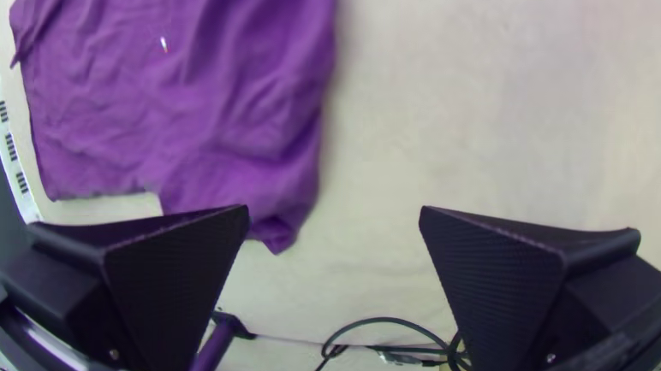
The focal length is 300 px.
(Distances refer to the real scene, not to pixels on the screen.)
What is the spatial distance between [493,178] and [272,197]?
150mm

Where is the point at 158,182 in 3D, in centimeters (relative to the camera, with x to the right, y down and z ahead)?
(-15.2, 0.3, 23.0)

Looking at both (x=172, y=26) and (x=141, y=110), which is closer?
(x=172, y=26)

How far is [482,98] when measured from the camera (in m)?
0.152

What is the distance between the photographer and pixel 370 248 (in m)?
0.224

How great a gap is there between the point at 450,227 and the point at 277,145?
0.402 feet

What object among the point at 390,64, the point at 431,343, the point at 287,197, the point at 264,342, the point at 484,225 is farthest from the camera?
the point at 264,342

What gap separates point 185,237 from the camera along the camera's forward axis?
0.069m

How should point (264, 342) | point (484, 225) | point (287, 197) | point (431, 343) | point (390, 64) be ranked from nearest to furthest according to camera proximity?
point (484, 225) → point (390, 64) → point (287, 197) → point (431, 343) → point (264, 342)

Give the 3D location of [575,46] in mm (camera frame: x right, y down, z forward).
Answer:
(153, -78, 118)

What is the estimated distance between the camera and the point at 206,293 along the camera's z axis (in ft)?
0.266

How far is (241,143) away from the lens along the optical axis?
0.187m

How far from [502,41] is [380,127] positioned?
3.64 inches

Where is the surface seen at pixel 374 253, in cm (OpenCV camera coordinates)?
(3.4, 5.4, 22.5)

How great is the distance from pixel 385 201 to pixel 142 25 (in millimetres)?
239

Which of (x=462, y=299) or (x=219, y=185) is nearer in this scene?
(x=462, y=299)

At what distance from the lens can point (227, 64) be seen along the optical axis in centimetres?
17.1

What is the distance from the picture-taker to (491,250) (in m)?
0.066

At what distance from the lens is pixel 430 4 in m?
0.134

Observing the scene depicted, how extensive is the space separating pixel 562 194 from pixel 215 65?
10.41 inches

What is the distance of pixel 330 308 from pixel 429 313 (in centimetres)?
9.4

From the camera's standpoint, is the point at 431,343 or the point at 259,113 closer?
the point at 259,113

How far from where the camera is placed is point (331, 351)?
313mm
